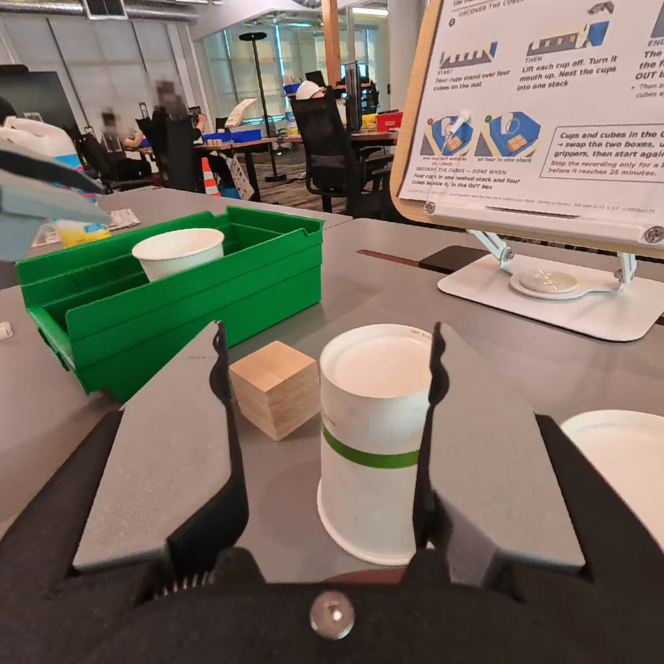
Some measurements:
What's the depth of the mouth-down cup @ column 372, row 442 in this frame (millimetres)? Roughly is fine. Reply in plain English.
Answer:
Its depth is about 166 mm.
Could you check if the green bin @ column 174, row 307 is closer to the camera than 200 mm? (Y/N)
Answer:
N
How far off is the wooden cube @ column 276, row 389 from whoever took this picture (millimetres)? Roughly is fine. Reply in plain English.
Answer:
Somewhere near 267 mm.
Depth reading at the spot at pixel column 649, row 393 (millimetres)? Roughly is fine. Reply in plain English.
Answer:
Estimated at 295 mm.
The spot at pixel column 92, row 262 is how far from the camera (millimetres)? Roughly is fine. Reply in plain English.
Answer:
468 mm.
